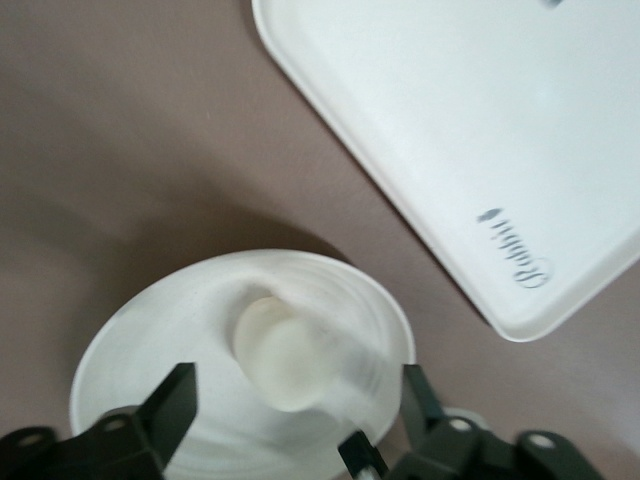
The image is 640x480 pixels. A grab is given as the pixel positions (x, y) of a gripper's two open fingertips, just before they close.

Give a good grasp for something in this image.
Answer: [[205, 341], [352, 358]]

